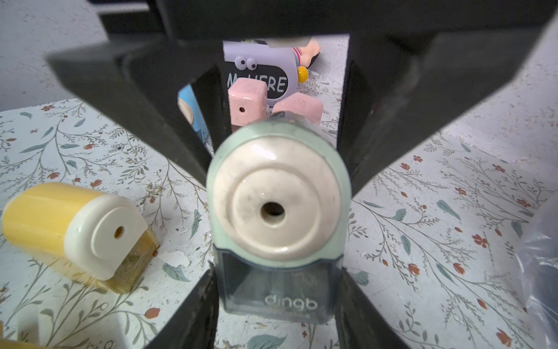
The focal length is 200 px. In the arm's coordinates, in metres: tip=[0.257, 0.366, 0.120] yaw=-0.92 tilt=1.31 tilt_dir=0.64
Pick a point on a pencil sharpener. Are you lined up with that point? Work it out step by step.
Pencil sharpener: at (276, 196)
Going straight down, the gripper lands at: (277, 282)
Offset right in the picture ≈ -0.003 m
Offset up in the picture ≈ 0.004 m
Picture right, in the arm's axes = (cos(yaw), sin(yaw)) = (cos(-0.92), sin(-0.92)) = (0.606, -0.796)
Picture up, in the arm's axes = (-sin(yaw), cos(yaw)) = (0.796, 0.606)
Move = offset right * picture right + offset up * picture up = -0.003 * (0.606, -0.796) + 0.004 * (0.796, 0.606) = (0.001, 0.005) m
Target = tip + move = (0.257, 0.366) + (0.001, 0.005) = (0.258, 0.371) m
Length of the move = sqrt(0.001^2 + 0.005^2) = 0.005 m
Lined up (within 0.02 m)? 0.005 < 0.02, so yes
